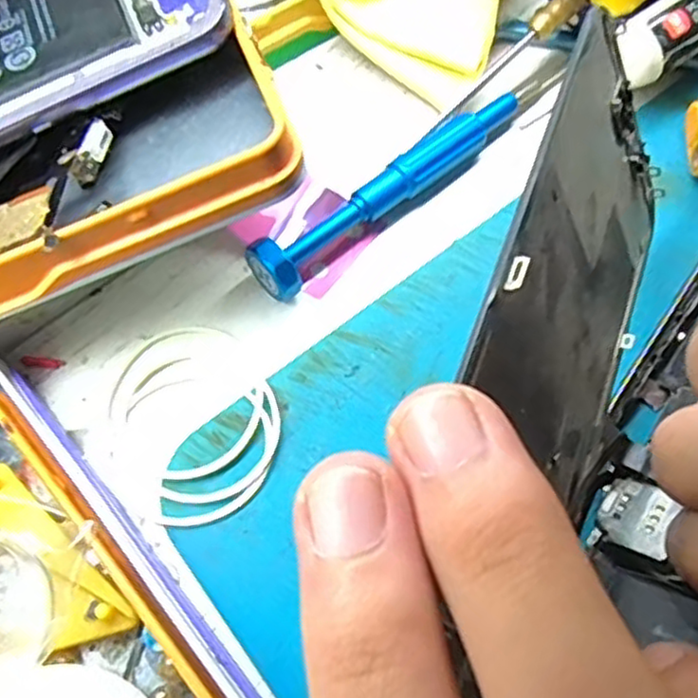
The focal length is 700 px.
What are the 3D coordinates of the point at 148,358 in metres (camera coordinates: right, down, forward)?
(-0.052, 0.002, 0.180)

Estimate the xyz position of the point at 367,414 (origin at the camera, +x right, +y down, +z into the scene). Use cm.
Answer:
(0.5, 1.6, 17.3)

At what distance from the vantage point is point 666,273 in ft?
0.611

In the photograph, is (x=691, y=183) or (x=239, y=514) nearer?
(x=239, y=514)

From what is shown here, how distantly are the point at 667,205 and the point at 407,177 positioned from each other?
0.074 metres

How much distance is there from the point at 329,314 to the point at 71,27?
91mm

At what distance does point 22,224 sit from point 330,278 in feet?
0.255

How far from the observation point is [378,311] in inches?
7.26

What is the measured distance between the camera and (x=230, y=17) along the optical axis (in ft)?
0.530

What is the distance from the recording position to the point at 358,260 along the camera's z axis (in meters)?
0.193

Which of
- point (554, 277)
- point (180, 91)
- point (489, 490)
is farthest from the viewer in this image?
point (180, 91)

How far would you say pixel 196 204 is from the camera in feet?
0.477

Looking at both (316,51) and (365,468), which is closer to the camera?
(365,468)

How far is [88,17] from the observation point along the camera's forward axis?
163mm

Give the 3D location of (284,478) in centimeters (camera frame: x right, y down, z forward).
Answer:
(-1.5, 3.1, 16.6)

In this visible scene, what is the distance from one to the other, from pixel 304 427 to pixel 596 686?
0.363 ft

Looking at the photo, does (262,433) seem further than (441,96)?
No

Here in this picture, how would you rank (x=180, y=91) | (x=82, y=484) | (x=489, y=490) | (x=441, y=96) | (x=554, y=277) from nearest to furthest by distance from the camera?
1. (x=489, y=490)
2. (x=554, y=277)
3. (x=82, y=484)
4. (x=180, y=91)
5. (x=441, y=96)

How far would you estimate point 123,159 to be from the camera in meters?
0.169

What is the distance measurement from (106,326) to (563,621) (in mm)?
147

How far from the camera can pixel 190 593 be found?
0.517ft

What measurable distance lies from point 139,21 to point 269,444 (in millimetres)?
103

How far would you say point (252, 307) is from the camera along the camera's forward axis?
18.6 centimetres
